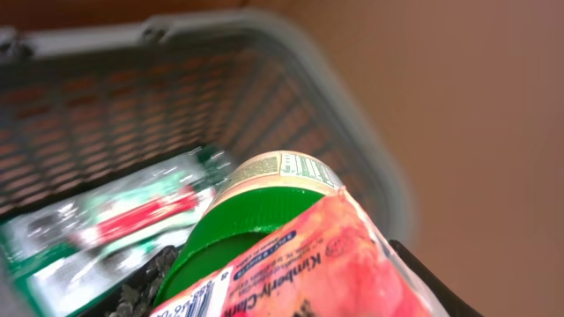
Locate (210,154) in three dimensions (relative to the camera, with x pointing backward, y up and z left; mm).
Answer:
(-480, 8, 121)

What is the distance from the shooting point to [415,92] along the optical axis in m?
0.461

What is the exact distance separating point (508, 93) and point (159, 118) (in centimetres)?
45.8

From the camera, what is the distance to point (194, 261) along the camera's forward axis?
8.1cm

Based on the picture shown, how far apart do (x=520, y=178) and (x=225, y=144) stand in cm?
45.5

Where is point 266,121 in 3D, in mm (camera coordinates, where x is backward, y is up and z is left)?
(-414, 55, 23)

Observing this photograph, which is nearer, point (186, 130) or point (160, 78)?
point (160, 78)

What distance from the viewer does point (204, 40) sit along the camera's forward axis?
0.284m

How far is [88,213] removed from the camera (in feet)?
1.180

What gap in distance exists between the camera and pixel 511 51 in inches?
14.14

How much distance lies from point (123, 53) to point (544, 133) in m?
0.497

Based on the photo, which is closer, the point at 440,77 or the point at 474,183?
the point at 440,77

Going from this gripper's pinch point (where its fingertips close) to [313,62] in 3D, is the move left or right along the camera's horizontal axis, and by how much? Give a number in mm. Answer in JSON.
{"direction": "right", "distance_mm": 36}

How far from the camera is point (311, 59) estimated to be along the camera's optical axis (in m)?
0.330

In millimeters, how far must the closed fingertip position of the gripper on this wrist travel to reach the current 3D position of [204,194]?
368

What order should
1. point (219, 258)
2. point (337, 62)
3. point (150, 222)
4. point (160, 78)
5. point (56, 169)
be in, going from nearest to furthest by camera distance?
point (219, 258) < point (160, 78) < point (56, 169) < point (150, 222) < point (337, 62)

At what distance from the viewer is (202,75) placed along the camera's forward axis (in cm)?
33.2

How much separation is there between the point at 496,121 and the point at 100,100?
1.630ft

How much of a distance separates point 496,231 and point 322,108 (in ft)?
1.226

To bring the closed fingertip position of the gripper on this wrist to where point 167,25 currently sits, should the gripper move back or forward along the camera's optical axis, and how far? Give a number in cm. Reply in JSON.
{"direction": "forward", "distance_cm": 15.4}

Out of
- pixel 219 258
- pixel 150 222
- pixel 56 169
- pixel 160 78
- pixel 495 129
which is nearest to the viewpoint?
pixel 219 258

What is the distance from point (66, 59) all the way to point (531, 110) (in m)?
0.512

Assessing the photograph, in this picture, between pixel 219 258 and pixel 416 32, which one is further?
pixel 416 32

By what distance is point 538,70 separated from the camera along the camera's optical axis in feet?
1.146

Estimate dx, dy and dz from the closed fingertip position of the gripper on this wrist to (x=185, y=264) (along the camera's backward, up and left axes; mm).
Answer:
(14, 3, 27)

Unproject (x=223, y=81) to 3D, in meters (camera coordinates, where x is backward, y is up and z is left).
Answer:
(-0.370, 0.101, 0.077)

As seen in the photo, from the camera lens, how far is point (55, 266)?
331 mm
